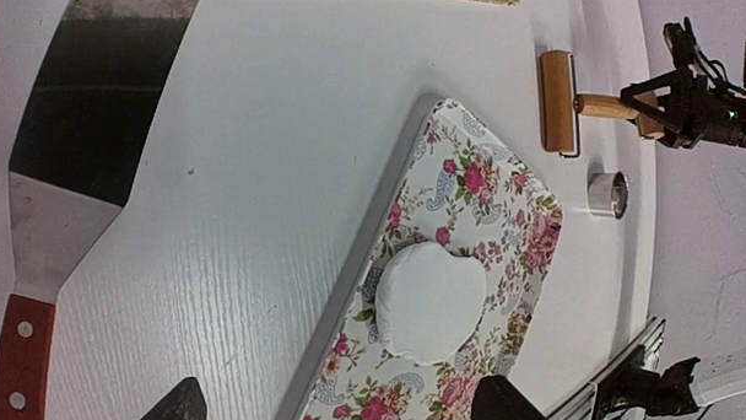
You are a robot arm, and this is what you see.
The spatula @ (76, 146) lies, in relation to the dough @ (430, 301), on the left side of it in the image.
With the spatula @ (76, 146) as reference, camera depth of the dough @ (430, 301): farther.
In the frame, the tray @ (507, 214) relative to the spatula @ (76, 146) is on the right.
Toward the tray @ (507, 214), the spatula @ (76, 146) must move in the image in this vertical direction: down.
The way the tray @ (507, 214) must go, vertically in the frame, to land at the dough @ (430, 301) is down.
